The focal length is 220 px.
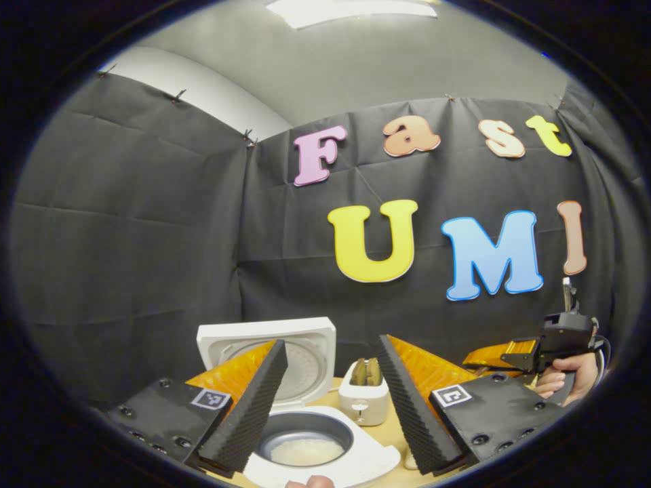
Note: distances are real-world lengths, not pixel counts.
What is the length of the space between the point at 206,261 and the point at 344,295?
2.073 ft

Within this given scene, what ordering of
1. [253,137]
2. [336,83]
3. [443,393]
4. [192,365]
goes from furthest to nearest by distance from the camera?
[336,83], [253,137], [192,365], [443,393]

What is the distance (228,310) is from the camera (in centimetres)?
92.8

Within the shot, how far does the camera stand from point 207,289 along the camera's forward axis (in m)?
0.86

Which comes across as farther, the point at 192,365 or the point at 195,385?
the point at 192,365

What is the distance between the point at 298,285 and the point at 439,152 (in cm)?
86.5

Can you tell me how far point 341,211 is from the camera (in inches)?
34.38

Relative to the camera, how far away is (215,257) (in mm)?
927

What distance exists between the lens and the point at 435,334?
654mm

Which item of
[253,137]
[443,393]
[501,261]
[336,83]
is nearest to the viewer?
[443,393]

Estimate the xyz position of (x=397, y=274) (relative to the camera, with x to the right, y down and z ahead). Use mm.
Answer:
(254, 121, 732)

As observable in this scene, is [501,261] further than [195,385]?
Yes

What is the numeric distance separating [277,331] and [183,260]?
0.69m

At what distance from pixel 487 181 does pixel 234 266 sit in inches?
47.43

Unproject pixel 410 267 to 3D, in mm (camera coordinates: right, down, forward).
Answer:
(301, 94, 721)

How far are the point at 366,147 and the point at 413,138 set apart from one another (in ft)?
0.72

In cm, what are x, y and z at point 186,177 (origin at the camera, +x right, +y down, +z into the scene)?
(-65.0, -35.5, 81.6)

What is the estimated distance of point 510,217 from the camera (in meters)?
0.56

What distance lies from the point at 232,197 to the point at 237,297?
593mm

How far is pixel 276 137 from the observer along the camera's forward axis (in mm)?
1141

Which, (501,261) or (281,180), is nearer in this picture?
(501,261)

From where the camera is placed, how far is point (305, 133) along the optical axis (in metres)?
1.06

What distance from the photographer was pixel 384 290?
0.75m
